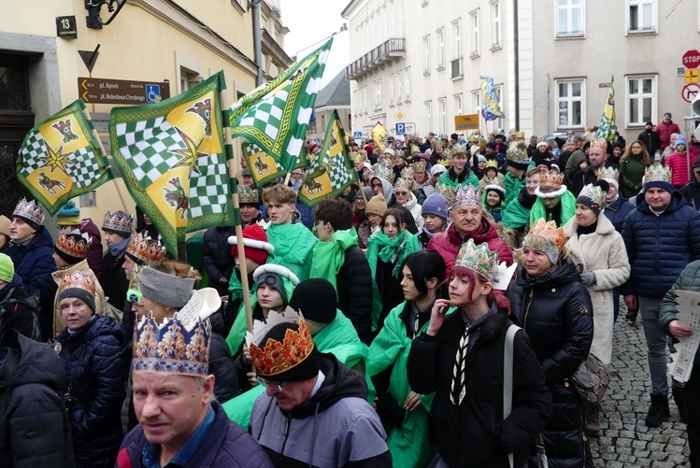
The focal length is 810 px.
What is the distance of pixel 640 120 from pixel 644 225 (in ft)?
89.6

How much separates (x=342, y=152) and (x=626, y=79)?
25905mm

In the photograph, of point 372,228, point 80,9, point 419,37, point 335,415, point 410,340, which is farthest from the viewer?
point 419,37

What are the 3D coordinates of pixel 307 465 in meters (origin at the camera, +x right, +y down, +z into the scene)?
(-0.16, 0.90, 3.13)

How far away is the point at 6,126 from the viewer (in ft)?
30.3

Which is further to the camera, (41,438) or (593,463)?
(593,463)

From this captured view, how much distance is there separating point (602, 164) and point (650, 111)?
22.1 metres

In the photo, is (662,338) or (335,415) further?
(662,338)

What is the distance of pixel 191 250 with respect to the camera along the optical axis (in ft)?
25.3

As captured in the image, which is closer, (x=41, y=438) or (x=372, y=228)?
(x=41, y=438)

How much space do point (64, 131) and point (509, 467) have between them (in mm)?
5303

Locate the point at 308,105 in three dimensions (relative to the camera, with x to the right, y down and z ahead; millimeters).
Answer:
(-369, -1156, 7246)

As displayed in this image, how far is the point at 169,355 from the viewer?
2.56m

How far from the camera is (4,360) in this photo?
3.50 m

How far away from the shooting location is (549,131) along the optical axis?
32.4m

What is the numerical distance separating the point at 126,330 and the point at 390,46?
5031 cm

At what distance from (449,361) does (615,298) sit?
3.91 meters

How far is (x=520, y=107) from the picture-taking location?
32.3m

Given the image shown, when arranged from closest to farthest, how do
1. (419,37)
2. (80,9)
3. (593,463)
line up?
(593,463) → (80,9) → (419,37)

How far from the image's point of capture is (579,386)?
5066 millimetres

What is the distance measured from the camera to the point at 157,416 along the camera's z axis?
2477 mm

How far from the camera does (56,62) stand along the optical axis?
9078 millimetres

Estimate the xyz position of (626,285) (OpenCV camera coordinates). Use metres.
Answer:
(2.45, 0.46, 7.16)
